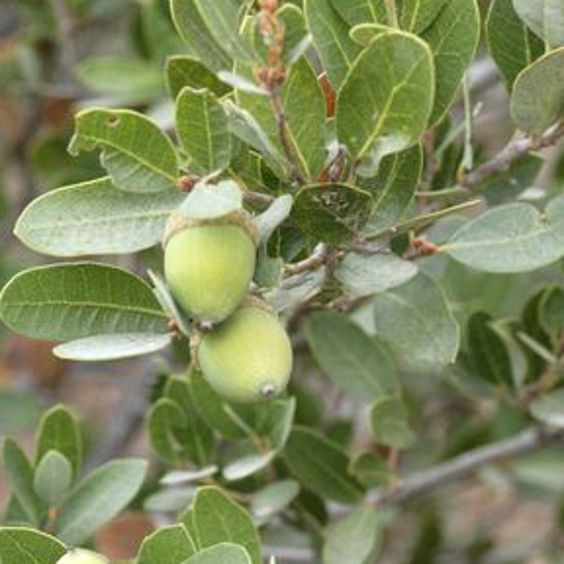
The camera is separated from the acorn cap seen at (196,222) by 14.7 in.
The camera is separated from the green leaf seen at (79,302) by 15.8 in.
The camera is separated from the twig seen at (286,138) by 15.2 in.
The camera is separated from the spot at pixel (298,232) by 16.0 in.
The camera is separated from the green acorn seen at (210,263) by 14.6 in.
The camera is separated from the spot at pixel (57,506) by 18.2 in.
